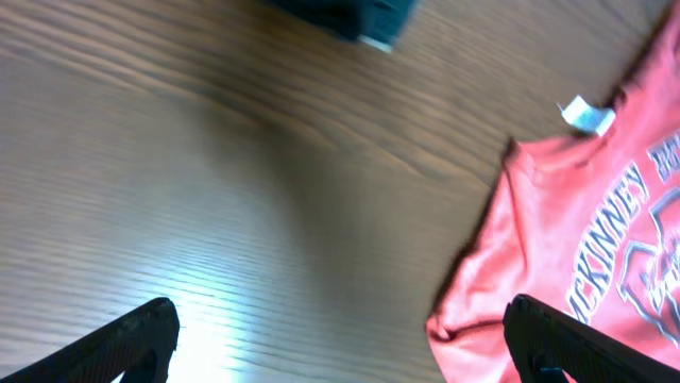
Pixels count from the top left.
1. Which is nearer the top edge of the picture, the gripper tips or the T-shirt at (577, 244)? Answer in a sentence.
The T-shirt at (577, 244) is nearer the top of the picture than the gripper tips.
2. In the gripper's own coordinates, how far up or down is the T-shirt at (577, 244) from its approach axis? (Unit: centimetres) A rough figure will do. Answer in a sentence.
For the arm to point straight at the T-shirt at (577, 244), its up/down shift in the gripper's own frame is 13 centimetres down.
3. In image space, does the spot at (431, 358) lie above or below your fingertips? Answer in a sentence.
The spot at (431, 358) appears below the fingertips in the image.
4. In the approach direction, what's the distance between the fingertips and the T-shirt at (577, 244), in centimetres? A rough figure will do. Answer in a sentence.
Ignoring sideways offset, the T-shirt at (577, 244) is ahead of the fingertips along the tool axis by 22 centimetres.
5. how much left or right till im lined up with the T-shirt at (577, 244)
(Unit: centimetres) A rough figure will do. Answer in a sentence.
The TCP must translate sideways to align with the T-shirt at (577, 244), by 24 centimetres right.
